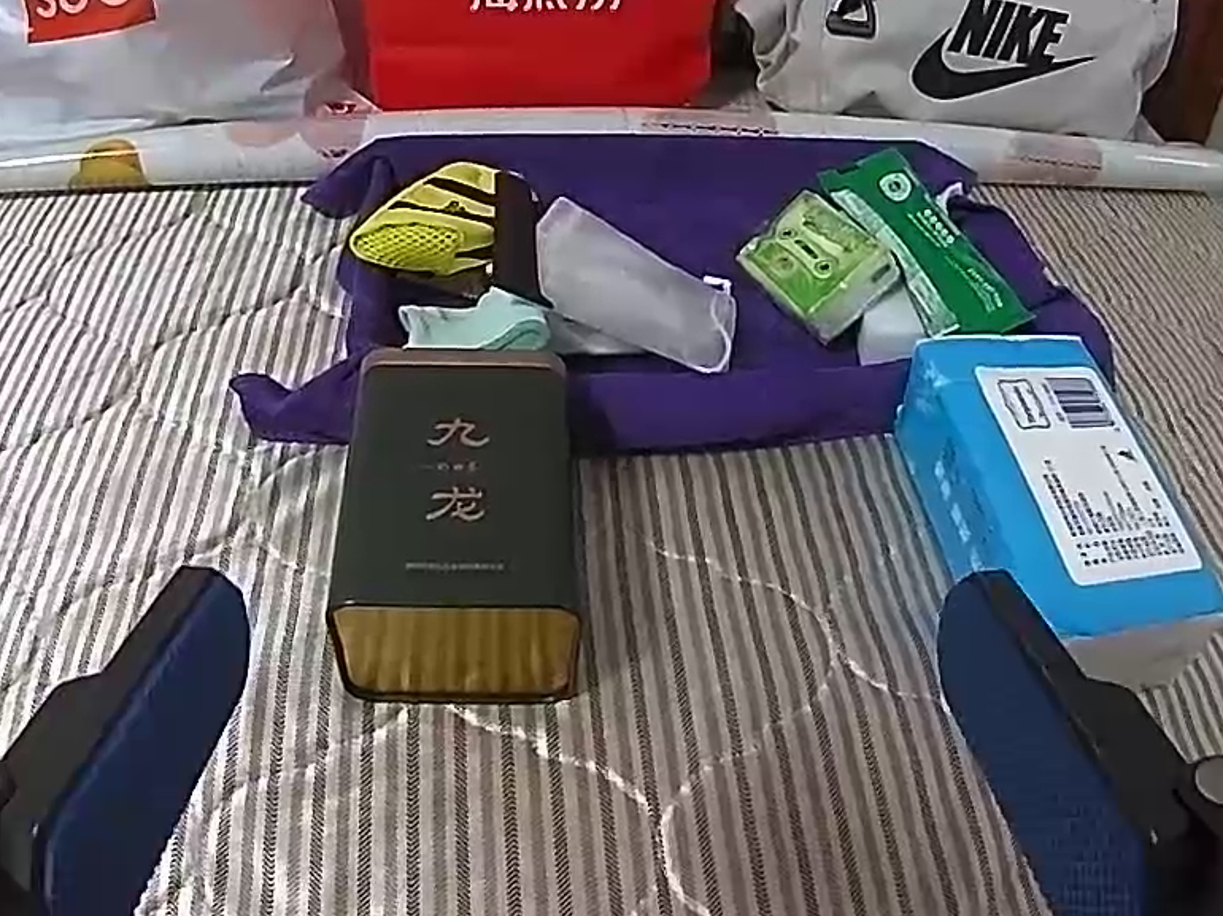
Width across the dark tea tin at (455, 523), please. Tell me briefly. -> Roughly 7.8 cm.
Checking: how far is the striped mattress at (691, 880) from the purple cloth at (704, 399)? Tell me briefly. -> roughly 19.5 cm
